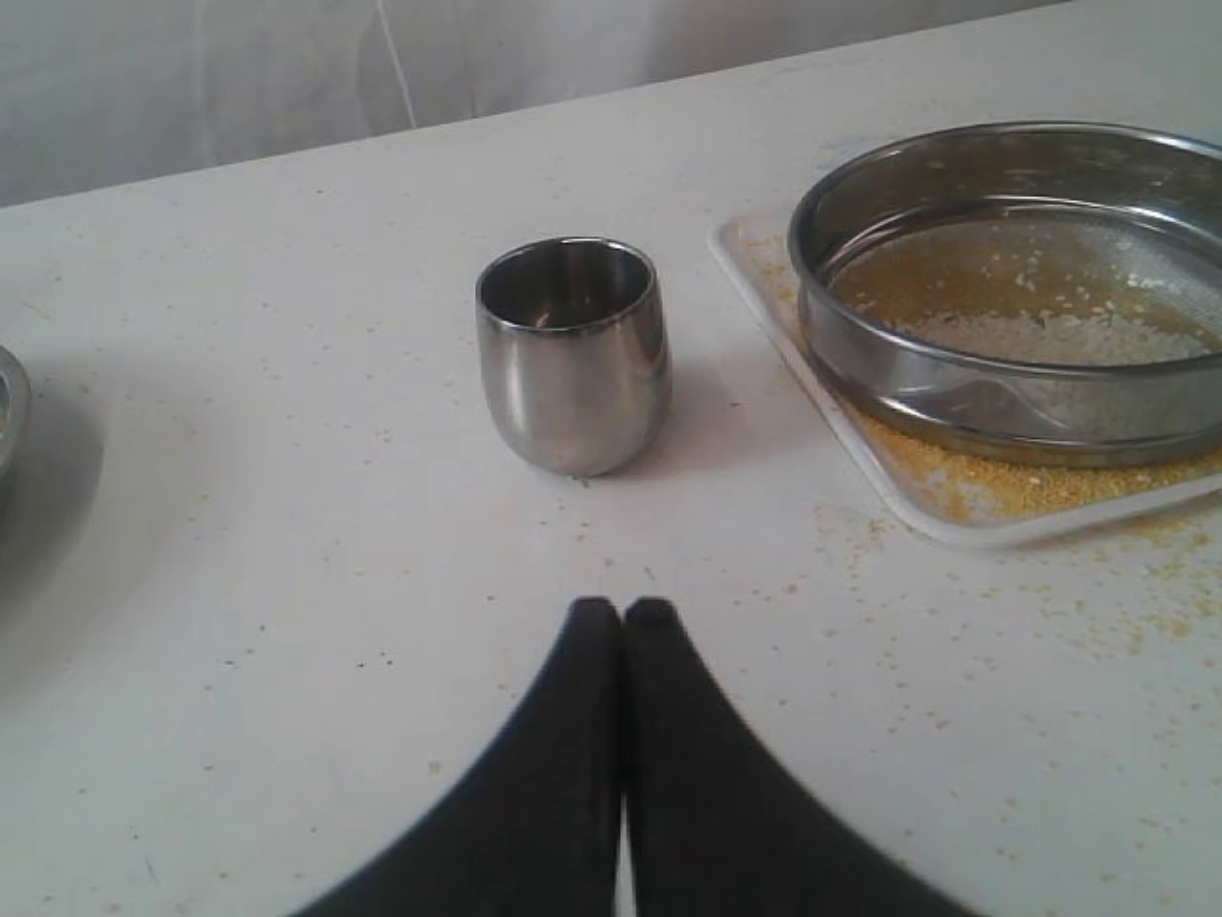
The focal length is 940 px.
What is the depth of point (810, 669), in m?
0.289
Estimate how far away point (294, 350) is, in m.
0.469
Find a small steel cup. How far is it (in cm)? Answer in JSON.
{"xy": [569, 352], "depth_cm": 32.1}
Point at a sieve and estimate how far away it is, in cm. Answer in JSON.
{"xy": [1022, 287], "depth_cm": 44.1}
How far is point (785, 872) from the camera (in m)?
0.064
